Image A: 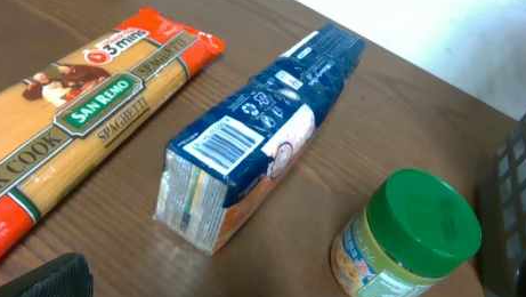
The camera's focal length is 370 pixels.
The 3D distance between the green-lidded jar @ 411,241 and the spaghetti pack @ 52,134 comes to 9.2 inches.
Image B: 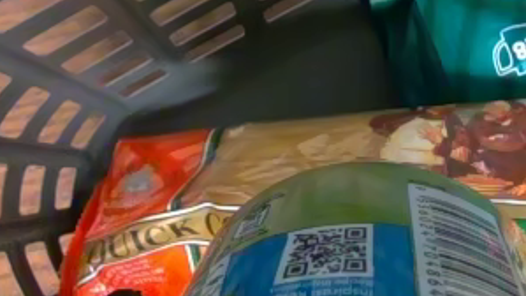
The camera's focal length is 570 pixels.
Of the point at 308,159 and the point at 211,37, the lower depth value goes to the point at 308,159.
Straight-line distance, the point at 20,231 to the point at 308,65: 5.0 inches.
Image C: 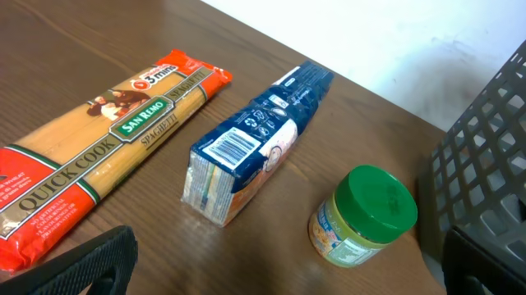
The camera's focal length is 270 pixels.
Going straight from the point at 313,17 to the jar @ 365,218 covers 18.2 inches.
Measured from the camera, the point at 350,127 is 17.7 inches away.
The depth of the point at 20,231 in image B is 7.8 inches.
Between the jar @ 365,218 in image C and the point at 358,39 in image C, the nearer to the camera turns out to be the jar @ 365,218 in image C.
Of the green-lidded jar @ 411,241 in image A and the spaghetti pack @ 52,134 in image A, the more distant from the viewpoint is the spaghetti pack.
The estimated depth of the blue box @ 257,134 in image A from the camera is 9.4 inches.
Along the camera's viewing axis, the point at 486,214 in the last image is 9.4 inches out.
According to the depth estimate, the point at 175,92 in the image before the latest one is 9.7 inches from the camera.
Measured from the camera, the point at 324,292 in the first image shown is 10.2 inches away.
